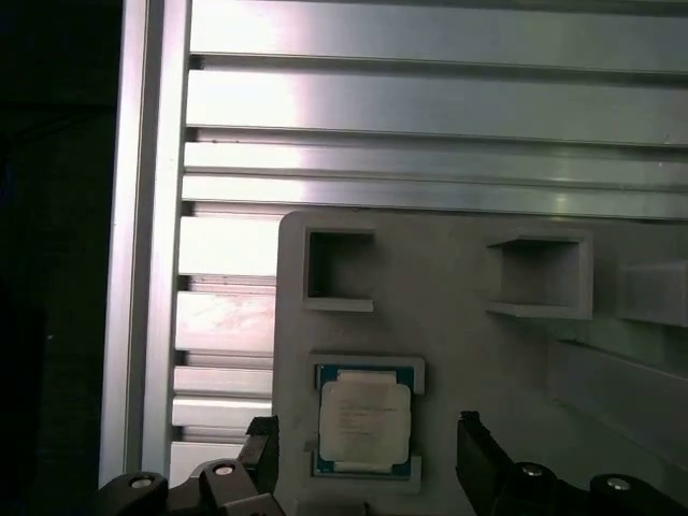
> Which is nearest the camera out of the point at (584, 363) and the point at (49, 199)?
point at (584, 363)
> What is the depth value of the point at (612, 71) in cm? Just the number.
22.8
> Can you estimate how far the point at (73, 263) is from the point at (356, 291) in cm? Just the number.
110.5
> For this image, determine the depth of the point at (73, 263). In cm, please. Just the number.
108.0
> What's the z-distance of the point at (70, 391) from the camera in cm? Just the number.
106.9
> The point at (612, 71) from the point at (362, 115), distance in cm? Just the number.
13.7
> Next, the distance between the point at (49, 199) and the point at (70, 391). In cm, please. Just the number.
49.4
